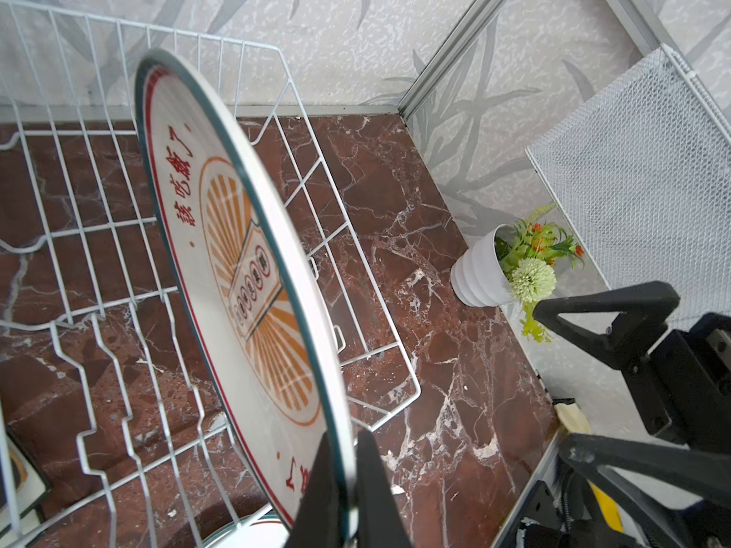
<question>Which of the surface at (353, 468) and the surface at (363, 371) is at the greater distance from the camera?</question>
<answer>My answer is the surface at (363, 371).</answer>
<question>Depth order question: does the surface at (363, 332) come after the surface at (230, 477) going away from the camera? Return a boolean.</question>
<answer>true</answer>
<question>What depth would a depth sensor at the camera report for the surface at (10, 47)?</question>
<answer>Depth: 11.5 inches.</answer>
